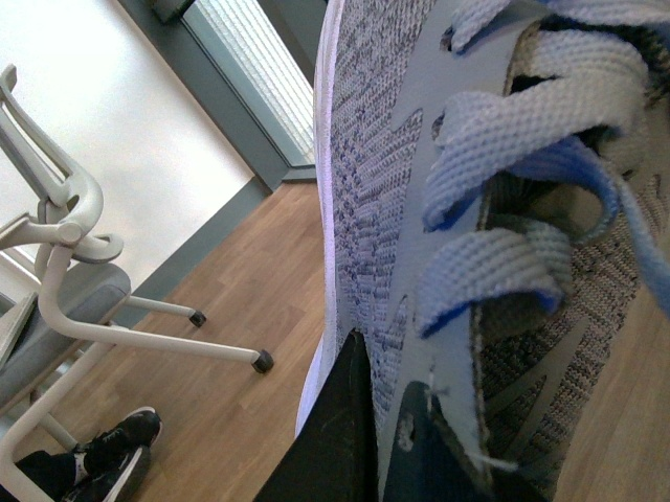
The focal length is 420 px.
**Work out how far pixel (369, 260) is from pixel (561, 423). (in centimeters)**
Around 4.9 centimeters.

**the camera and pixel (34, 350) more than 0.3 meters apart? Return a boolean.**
True

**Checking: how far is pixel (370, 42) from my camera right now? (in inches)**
Around 3.6 inches.

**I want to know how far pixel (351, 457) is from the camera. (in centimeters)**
6.1 centimeters or so.

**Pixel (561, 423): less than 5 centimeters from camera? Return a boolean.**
False

